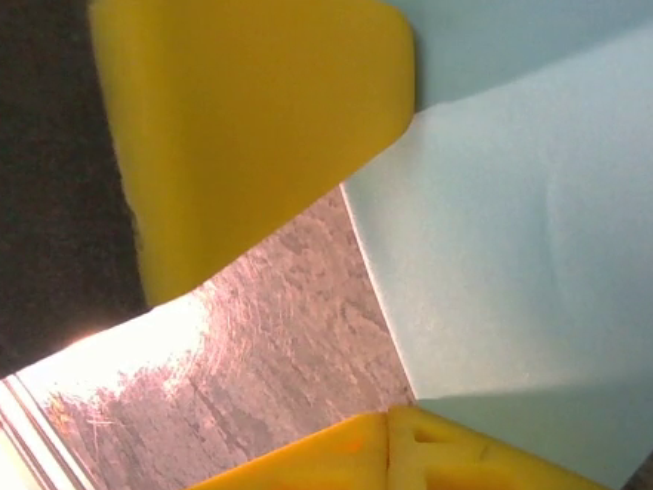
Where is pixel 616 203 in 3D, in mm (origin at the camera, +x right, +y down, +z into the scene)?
(31, -4, 60)

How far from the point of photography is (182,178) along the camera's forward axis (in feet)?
0.172

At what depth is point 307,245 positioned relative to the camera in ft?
0.325

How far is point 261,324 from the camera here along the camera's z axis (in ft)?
0.380

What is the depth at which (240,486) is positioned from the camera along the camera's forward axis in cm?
7.0

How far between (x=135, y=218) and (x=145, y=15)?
0.68 inches

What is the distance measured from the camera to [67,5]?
4.6 centimetres

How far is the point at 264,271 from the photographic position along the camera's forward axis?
0.110 meters

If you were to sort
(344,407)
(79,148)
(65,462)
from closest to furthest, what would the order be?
(79,148) → (344,407) → (65,462)

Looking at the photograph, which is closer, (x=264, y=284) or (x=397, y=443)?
(x=397, y=443)

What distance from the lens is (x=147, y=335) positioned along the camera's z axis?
6.06 inches

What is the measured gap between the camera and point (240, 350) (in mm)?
124

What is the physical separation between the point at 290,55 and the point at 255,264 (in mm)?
60

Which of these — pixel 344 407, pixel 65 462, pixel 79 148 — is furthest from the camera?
pixel 65 462

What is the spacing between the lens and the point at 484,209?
0.236 ft

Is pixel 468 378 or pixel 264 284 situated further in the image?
pixel 264 284

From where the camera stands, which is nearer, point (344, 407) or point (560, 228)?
point (560, 228)

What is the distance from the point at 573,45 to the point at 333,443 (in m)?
0.060

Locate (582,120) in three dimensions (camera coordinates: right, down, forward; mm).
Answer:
(28, -14, 60)

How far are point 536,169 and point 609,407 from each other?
0.099ft

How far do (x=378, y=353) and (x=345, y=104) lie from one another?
0.046m

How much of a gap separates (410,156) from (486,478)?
0.042 meters

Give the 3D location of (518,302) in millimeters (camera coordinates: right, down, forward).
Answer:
(25, 7, 72)
